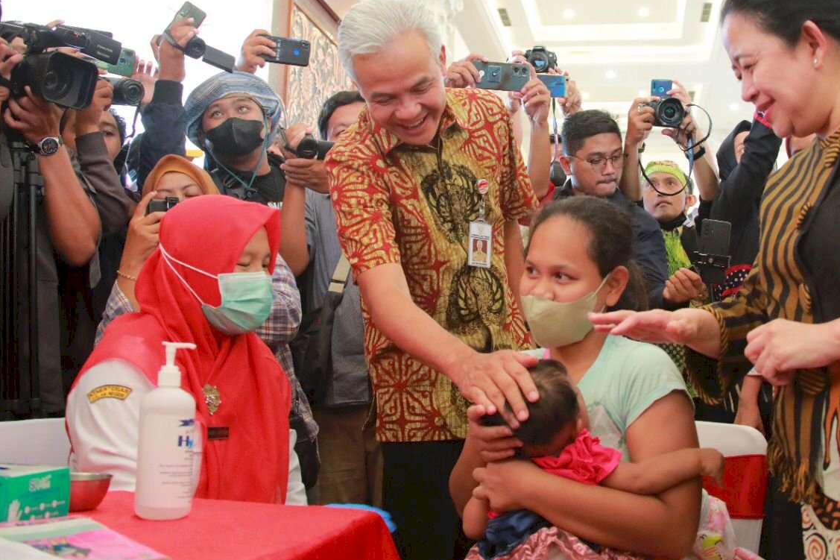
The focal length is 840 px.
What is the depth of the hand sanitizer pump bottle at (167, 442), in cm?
115.8
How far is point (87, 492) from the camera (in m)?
1.135
